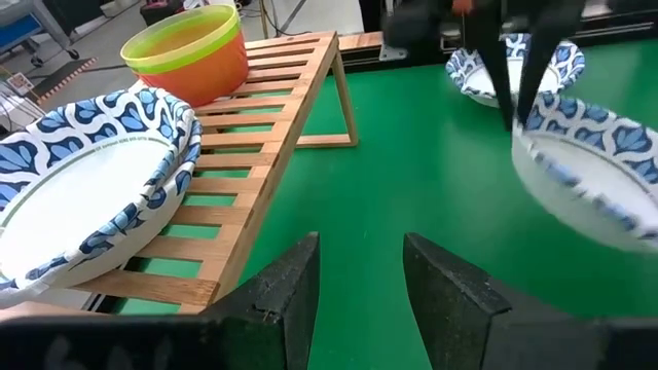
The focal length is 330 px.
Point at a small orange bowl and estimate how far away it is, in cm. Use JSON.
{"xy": [183, 56], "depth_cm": 29.3}
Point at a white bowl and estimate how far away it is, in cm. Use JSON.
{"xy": [97, 163], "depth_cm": 27.3}
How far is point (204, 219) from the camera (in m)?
0.222
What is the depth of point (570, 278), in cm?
30.6
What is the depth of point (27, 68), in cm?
359.8
